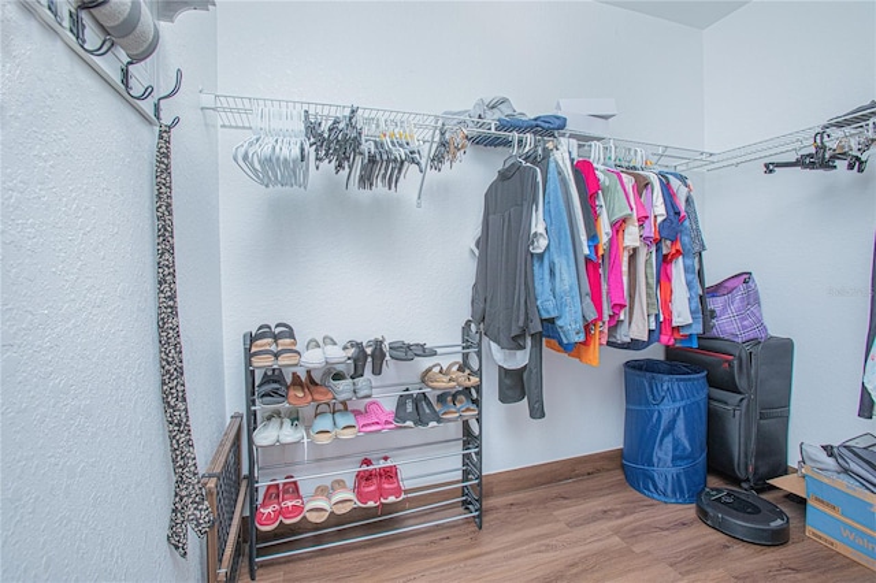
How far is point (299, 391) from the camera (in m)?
1.534
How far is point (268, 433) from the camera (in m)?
1.480
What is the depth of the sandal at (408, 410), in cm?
167.9
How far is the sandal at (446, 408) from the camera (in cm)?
174.5
